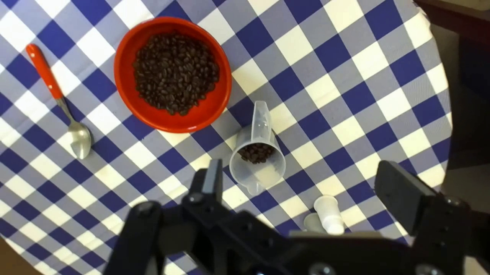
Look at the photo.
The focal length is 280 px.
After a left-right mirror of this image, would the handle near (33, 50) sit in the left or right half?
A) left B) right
B
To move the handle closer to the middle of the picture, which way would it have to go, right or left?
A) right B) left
A
